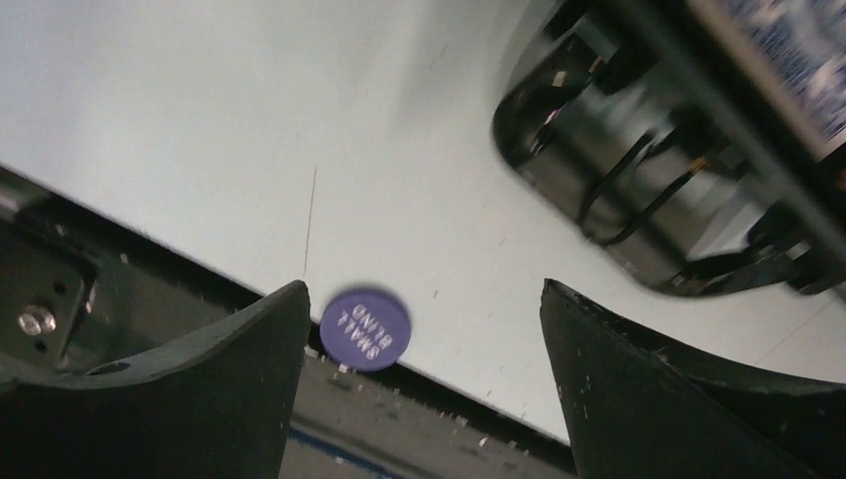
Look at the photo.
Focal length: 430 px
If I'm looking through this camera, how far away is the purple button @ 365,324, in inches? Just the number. 9
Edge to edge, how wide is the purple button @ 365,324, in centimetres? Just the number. 5
